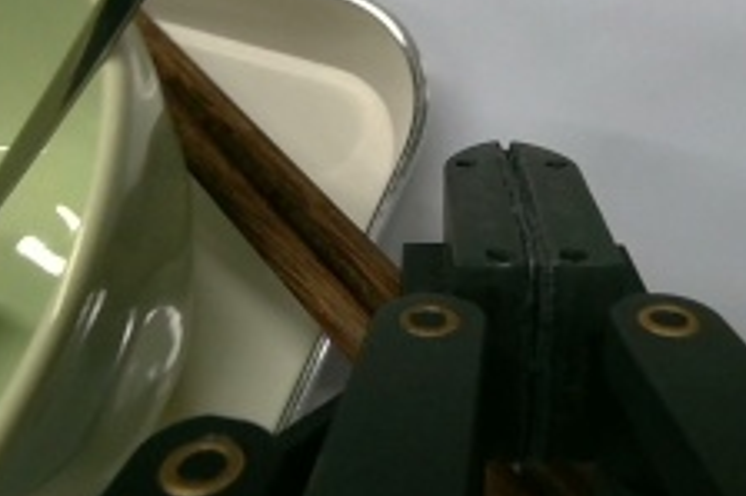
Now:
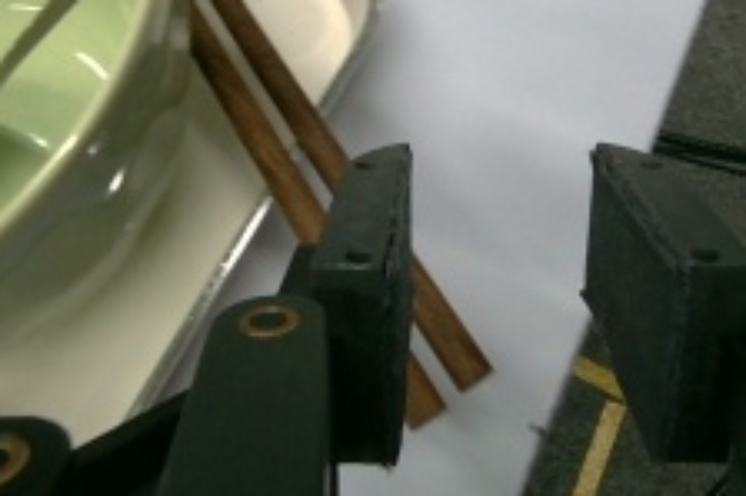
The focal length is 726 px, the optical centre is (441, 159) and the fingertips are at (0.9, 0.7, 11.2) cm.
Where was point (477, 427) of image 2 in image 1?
out of view
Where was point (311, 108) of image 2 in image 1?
[356, 230]
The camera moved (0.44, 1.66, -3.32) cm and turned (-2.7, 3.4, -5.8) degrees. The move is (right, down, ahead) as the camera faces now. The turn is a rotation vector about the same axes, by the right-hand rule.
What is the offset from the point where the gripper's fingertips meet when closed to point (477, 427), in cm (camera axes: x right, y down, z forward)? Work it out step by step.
Match in image 1: out of view, so can't triangulate
Depth by eye ≈ 13.8 cm
Right of the camera = (x - centre x) * depth / focal length = (477 - 441) * 13.8 / 726 = 0.7 cm
Down from the camera = (y - centre y) * depth / focal length = (427 - 159) * 13.8 / 726 = 5.1 cm
Offset = (right, down, depth) - fingertips = (0.7, 5.1, 13.8) - (0.9, 0.7, 11.2) = (-0.2, 4.4, 2.6) cm
Between the fingers? no
